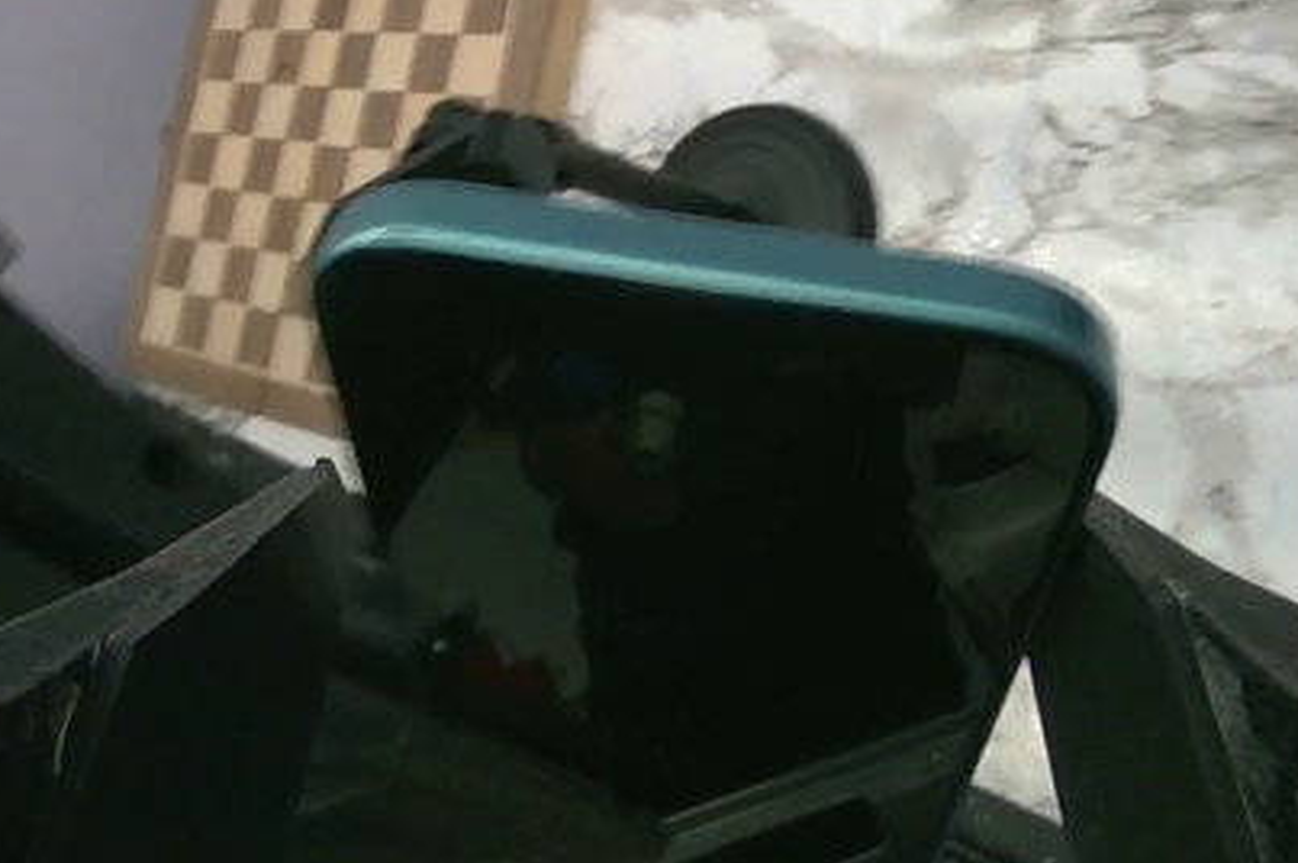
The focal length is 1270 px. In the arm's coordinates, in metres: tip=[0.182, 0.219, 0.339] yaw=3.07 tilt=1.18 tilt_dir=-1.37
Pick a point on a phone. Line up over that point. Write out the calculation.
Phone: at (732, 494)
Spot straight below the gripper: (678, 499)
Gap right in the picture: about 0.021 m
Gap up in the picture: about -0.002 m
Picture right, in the arm's axes = (cos(yaw), sin(yaw)) = (cos(3.07), sin(3.07)) = (-0.997, 0.072)
Picture up, in the arm's axes = (-sin(yaw), cos(yaw)) = (-0.072, -0.997)
Move = gap right * picture right + gap up * picture up = 0.021 * (-0.997, 0.072) + (-0.002) * (-0.072, -0.997) = (-0.021, 0.004) m
New position = tip + move = (0.182, 0.219) + (-0.021, 0.004) = (0.161, 0.223) m
Distance to move = sqrt((-0.021)^2 + 0.004^2) = 0.021 m
Lined up already (within 0.02 m)? 0.021 >= 0.02, so no
